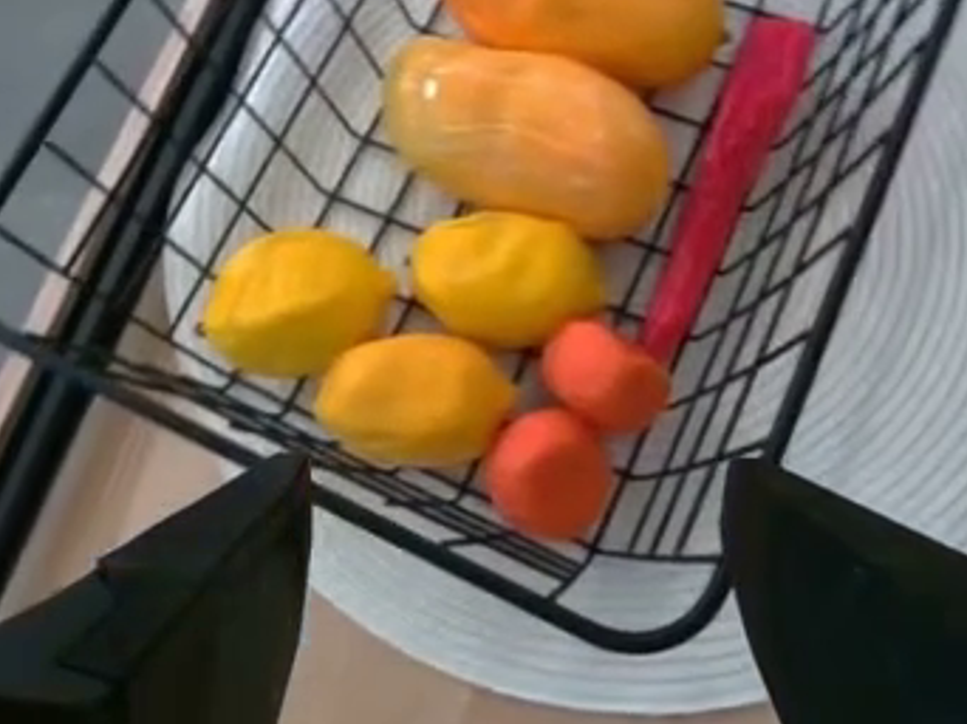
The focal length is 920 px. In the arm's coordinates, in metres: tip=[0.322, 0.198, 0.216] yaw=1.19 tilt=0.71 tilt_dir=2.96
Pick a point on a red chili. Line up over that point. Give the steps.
Red chili: pixel (725, 145)
Where the gripper would land: (592, 610)
Offset right in the image ≈ 0.060 m
Offset up in the image ≈ 0.170 m
Image right, in the arm's axes = (cos(yaw), sin(yaw)) = (cos(1.19), sin(1.19)) = (0.372, 0.928)
Image up, in the arm's axes = (-sin(yaw), cos(yaw)) = (-0.928, 0.372)
Move = offset right * image right + offset up * image up = 0.060 * (0.372, 0.928) + 0.170 * (-0.928, 0.372) = (-0.135, 0.119) m
Goal = tip + move = (0.322, 0.198) + (-0.135, 0.119) = (0.187, 0.317) m
Length of the move = sqrt((-0.135)^2 + 0.119^2) = 0.180 m
Already lined up (within 0.02 m)? 0.180 >= 0.02, so no
